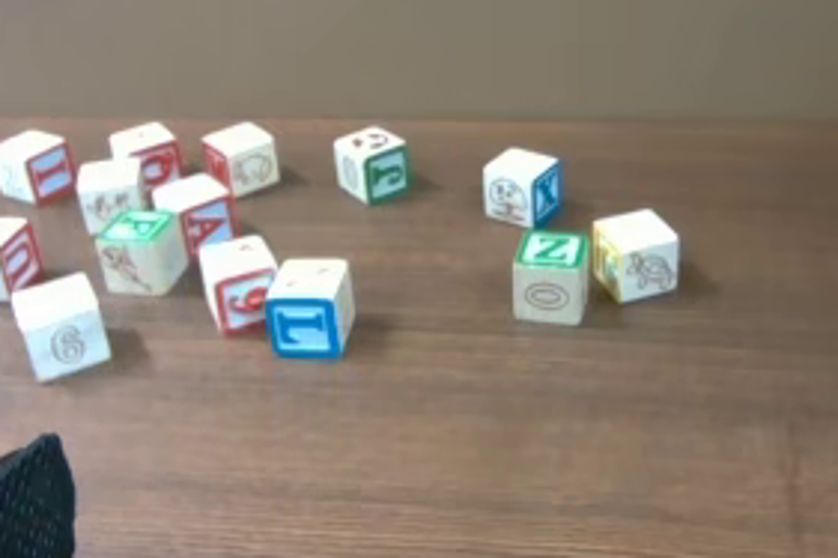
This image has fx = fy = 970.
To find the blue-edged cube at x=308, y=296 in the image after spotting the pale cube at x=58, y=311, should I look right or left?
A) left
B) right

B

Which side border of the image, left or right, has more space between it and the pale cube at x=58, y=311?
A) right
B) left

A

